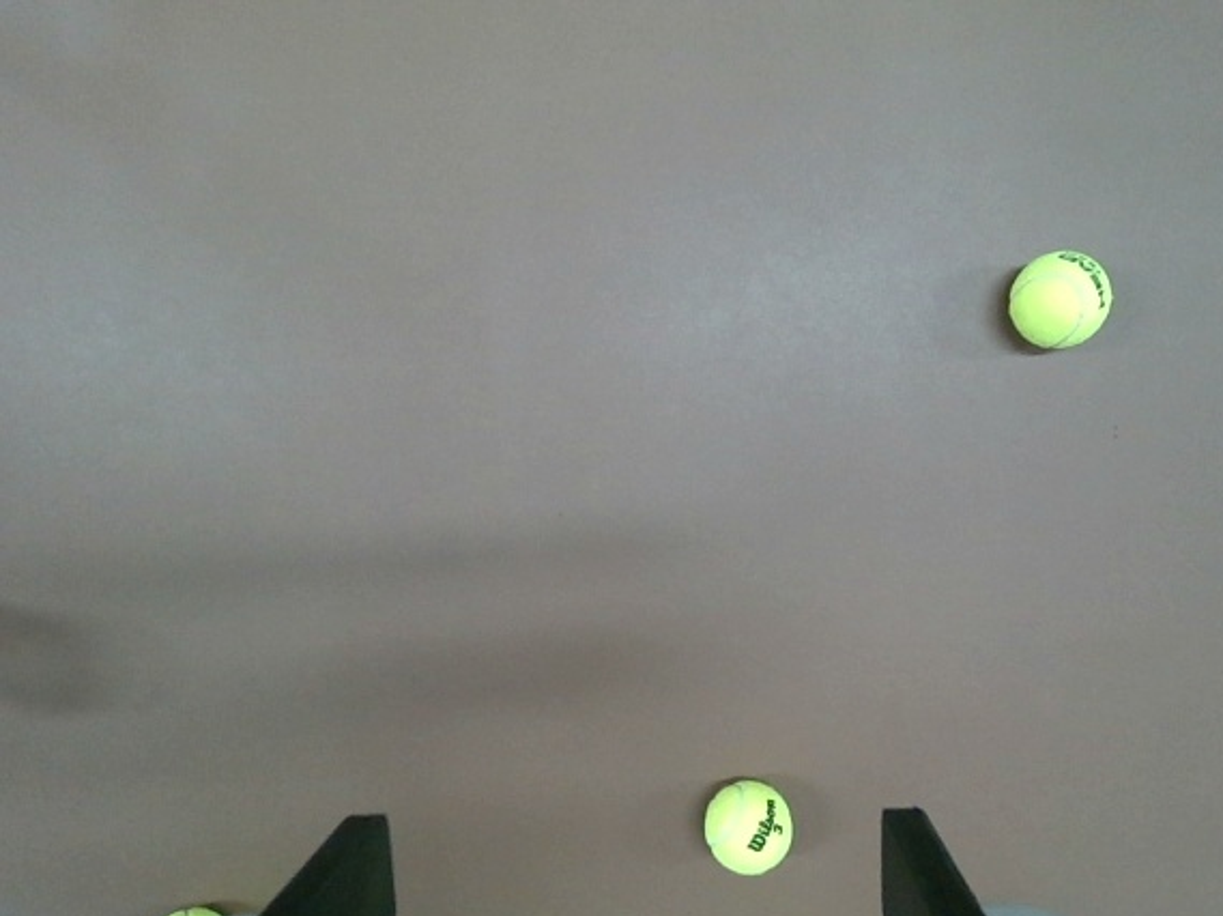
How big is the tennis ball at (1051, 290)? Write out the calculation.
True size ≈ 6.4 cm
Edges: (1027, 266), (1092, 332)
Size in the image = √((1092 - 1027)² + (332 - 266)²) = 93 px
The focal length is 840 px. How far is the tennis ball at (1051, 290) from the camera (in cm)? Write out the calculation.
Distance from the camera = focal length · true size / size in the image = 840 · 6.4 / 93 = 57.8 cm
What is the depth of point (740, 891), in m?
0.692
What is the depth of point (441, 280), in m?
0.619
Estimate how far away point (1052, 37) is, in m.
0.592
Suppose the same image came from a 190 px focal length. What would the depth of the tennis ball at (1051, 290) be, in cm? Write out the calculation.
Distance from the camera = focal length · true size / size in the image = 190 · 6.4 / 93 = 13.1 cm
